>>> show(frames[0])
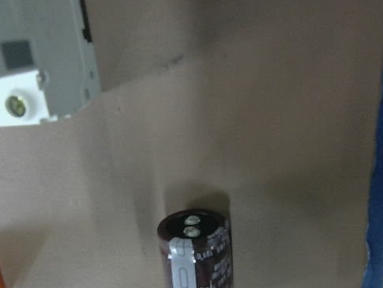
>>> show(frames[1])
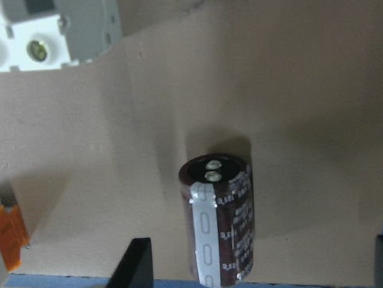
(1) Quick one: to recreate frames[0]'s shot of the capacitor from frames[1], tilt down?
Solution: no
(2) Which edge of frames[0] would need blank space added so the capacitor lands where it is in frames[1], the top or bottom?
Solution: bottom
